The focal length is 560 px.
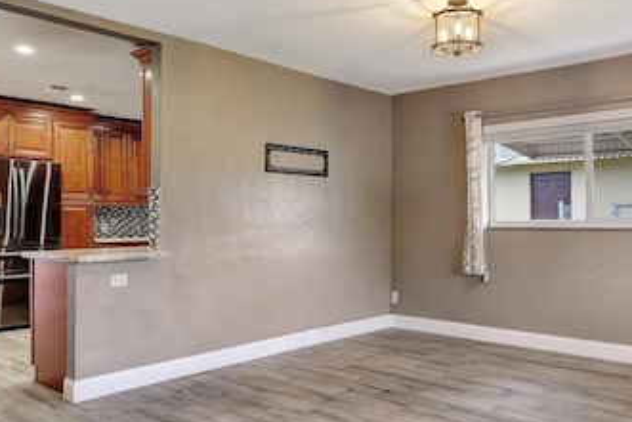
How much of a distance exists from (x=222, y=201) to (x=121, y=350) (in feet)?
4.25

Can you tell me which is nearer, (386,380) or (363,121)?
(386,380)

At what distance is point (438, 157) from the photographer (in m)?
5.51

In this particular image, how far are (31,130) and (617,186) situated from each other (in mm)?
5918

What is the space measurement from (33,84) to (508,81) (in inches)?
179

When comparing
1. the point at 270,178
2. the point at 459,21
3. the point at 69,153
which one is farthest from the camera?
the point at 69,153

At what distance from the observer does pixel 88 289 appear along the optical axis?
3637 millimetres

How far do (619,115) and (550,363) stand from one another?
2025mm

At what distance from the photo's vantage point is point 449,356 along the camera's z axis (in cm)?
454

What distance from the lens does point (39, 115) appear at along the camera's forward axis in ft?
21.0

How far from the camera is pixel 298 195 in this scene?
4.99m

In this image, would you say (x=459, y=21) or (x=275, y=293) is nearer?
(x=459, y=21)

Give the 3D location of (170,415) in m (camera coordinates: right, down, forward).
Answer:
(-0.83, 1.19, 3.26)

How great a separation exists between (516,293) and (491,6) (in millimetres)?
2598

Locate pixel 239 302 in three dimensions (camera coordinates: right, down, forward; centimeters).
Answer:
(-59, 73, 447)

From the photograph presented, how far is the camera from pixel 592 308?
4448mm

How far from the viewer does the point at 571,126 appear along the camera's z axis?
4620 mm

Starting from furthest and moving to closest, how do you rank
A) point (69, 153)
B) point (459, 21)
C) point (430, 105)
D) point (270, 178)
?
point (69, 153), point (430, 105), point (270, 178), point (459, 21)

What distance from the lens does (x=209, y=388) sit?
149 inches

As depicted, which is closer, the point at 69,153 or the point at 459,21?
the point at 459,21

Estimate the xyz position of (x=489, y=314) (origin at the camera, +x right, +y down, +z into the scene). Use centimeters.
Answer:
(161, 95, 506)

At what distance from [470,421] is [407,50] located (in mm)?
2704

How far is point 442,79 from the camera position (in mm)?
5226
